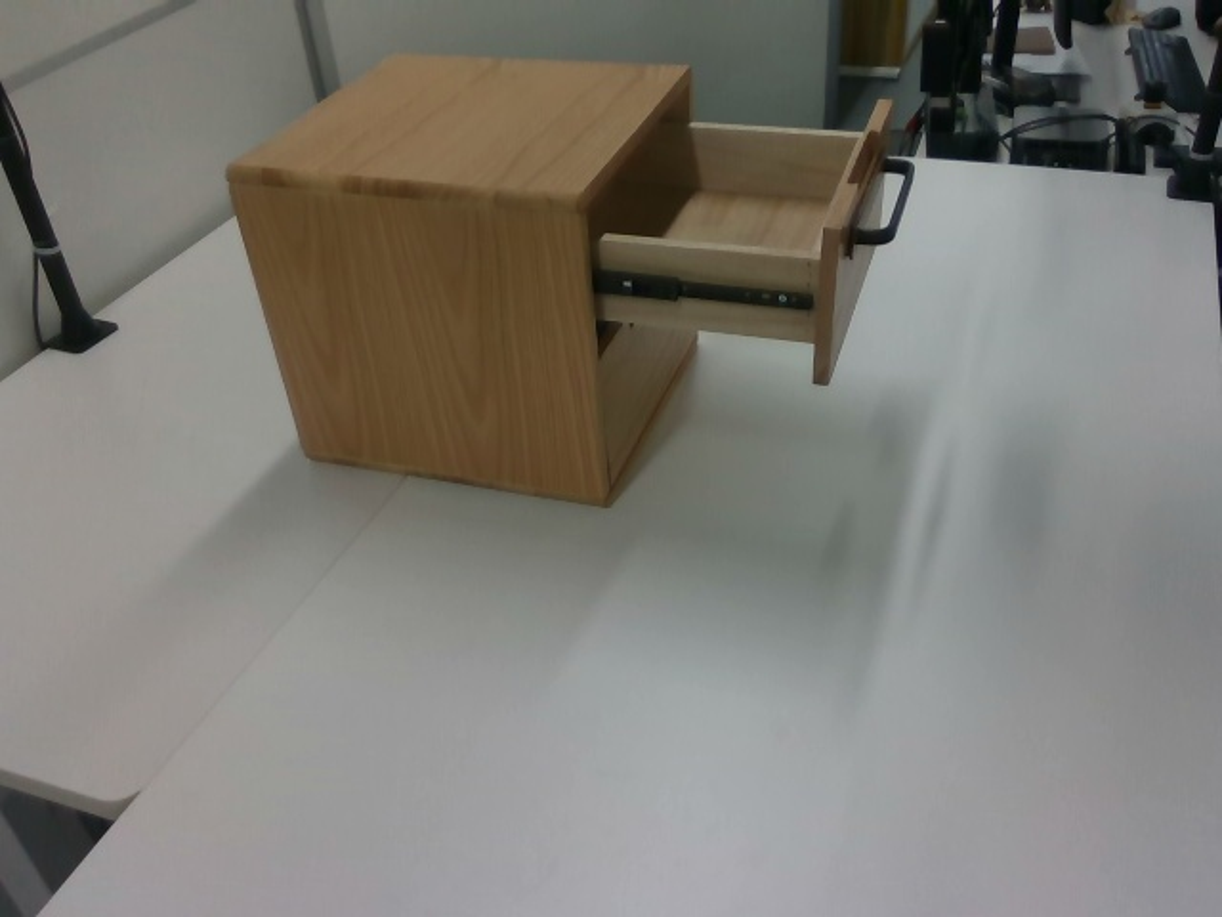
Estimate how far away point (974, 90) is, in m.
1.111
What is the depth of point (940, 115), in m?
1.038
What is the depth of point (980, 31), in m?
1.056
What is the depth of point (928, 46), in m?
0.992
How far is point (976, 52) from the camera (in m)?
1.090
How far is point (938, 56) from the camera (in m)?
0.992
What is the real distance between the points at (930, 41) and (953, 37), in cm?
1.9
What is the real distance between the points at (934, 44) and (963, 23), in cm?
4.2
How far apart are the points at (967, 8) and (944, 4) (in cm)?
2.6
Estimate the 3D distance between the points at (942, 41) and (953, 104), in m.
0.066
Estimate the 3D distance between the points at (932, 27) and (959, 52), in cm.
5.8
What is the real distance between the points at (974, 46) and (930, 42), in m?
0.123
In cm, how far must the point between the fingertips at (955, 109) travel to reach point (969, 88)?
4.3
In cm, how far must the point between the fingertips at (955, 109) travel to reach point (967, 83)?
4.4
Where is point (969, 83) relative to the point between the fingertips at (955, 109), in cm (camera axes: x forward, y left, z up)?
2.3, -1.9, 3.2
